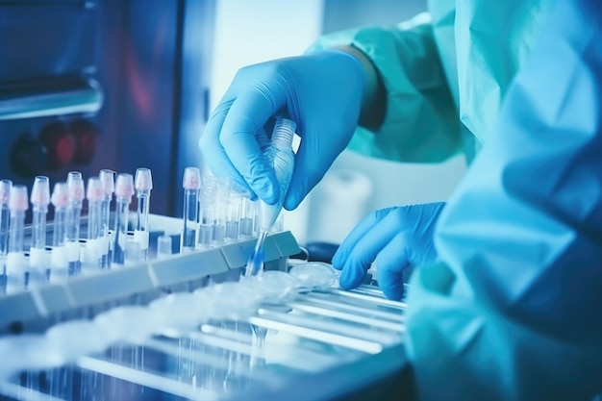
* **estimated depth of the clear plastic vial @ (x=283, y=176):** 87.9 cm
* **true distance the clear plastic vial @ (x=283, y=176) to the blue nitrile glove @ (x=297, y=100):** 9.5 cm
* **3D distance between the sample tube @ (x=38, y=229) and the spot at (x=497, y=311):** 30.1 cm
* **depth at the spot at (x=497, y=311):** 69.9 cm
